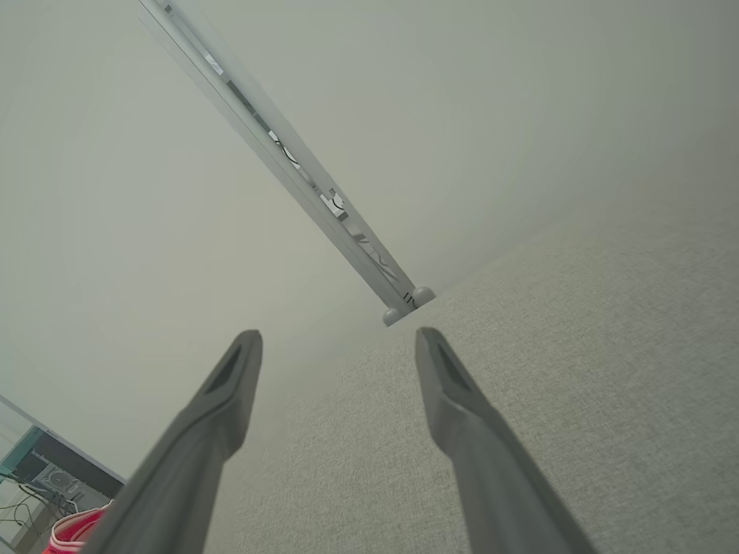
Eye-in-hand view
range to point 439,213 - 70.9 centimetres.
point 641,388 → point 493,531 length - 19.8 centimetres.
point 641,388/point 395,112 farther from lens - Point 395,112.
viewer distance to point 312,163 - 67.4 centimetres.
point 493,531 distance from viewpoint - 6.0 centimetres.
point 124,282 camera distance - 75.5 centimetres.
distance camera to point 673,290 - 25.0 centimetres.
